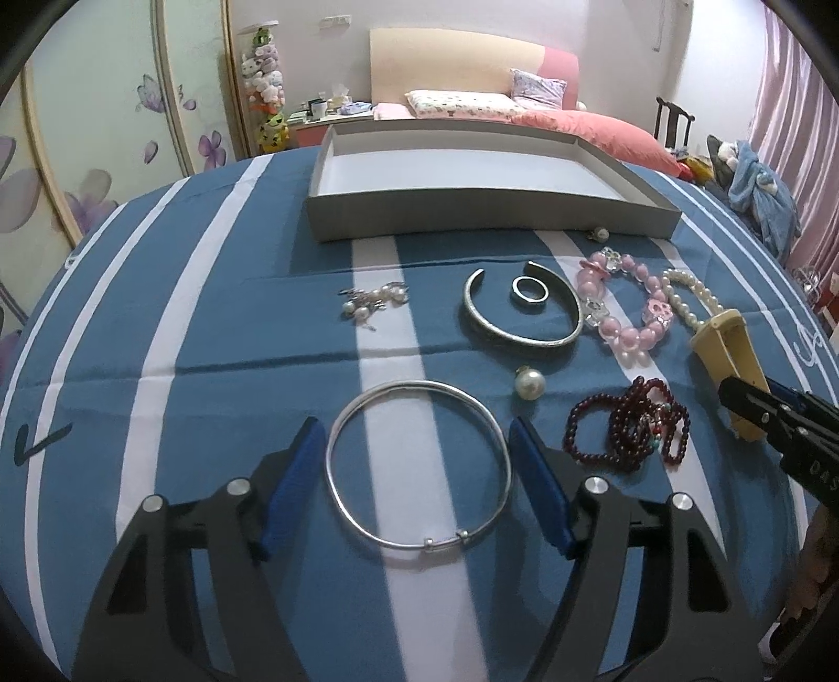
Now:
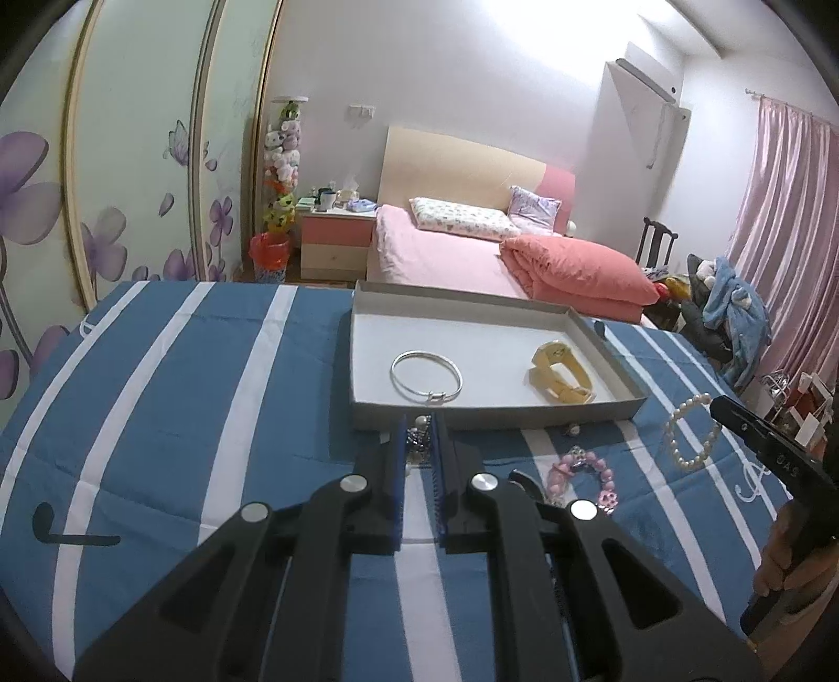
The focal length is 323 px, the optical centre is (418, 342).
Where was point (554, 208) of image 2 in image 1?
[559, 88]
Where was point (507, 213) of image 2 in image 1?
[511, 96]
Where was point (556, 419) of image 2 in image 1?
[576, 221]
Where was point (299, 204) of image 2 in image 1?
[290, 119]
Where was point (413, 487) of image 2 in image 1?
[392, 288]
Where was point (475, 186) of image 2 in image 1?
[473, 73]
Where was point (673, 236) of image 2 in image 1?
[689, 118]
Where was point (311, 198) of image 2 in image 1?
[302, 112]
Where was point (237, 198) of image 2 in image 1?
[226, 130]
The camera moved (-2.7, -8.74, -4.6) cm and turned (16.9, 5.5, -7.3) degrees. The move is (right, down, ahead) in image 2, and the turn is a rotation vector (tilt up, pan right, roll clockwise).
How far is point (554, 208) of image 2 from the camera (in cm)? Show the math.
Match in image 1: (559, 88)
Lens distortion: too large to triangulate
Estimated depth ~ 212.5 cm
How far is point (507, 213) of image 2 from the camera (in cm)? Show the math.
Match in image 1: (511, 96)
Lens distortion: too large to triangulate
Estimated depth ~ 213.1 cm
